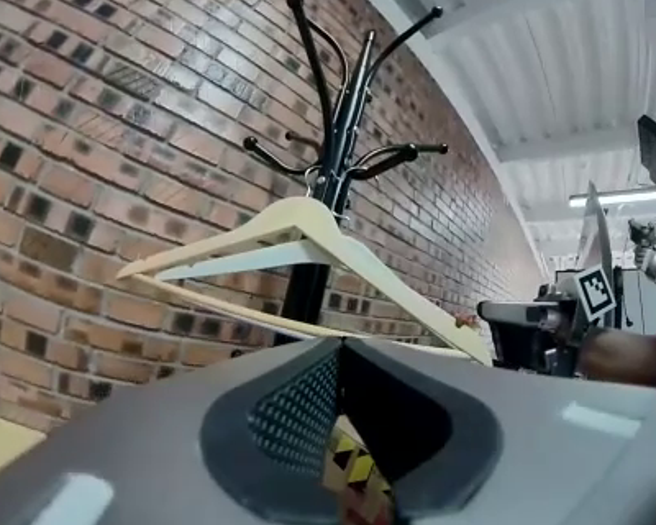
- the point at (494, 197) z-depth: 1810 millimetres
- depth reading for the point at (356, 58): 714 millimetres
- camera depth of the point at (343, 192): 341 millimetres
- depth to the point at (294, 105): 585 millimetres
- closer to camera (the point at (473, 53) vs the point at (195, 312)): the point at (195, 312)
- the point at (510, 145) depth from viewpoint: 1927 millimetres
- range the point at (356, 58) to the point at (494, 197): 1740 millimetres
